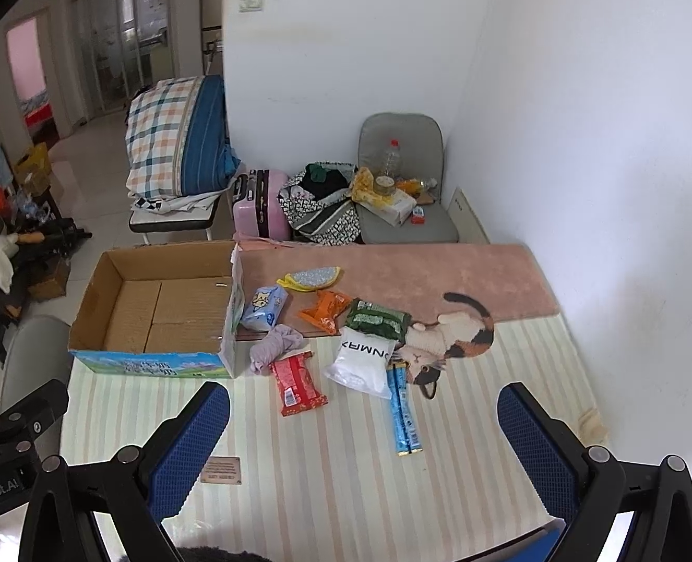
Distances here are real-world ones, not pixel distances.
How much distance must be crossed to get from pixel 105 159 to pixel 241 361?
3.116 meters

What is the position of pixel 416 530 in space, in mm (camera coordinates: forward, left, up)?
(407, -111, -414)

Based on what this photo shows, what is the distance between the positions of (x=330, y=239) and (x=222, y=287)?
2.254ft

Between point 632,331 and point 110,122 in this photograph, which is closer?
point 632,331

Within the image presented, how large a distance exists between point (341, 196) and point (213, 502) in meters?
1.215

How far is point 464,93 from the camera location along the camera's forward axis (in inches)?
44.70

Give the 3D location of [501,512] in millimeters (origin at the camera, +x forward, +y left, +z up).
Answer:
(419, -276, -417)

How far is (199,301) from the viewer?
0.648 metres

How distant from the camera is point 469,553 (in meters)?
0.374

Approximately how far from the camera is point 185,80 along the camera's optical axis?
46.20 inches

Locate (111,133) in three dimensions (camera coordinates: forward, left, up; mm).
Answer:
(2707, 2731, 1728)

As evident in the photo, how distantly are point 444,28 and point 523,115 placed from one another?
520 millimetres

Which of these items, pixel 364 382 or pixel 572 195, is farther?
pixel 572 195

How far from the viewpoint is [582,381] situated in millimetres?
593

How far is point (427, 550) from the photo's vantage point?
1.256ft

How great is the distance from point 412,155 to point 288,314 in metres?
0.999

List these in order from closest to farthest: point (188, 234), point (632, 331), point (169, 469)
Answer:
point (169, 469) → point (632, 331) → point (188, 234)

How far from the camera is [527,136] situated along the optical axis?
0.805m

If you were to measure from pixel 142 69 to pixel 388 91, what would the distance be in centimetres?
389.5

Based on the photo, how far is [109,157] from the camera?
2.357 metres

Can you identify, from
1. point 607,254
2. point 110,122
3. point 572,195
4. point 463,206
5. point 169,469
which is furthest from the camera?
point 110,122

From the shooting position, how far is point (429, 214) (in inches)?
53.40

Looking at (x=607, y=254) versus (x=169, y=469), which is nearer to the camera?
(x=169, y=469)
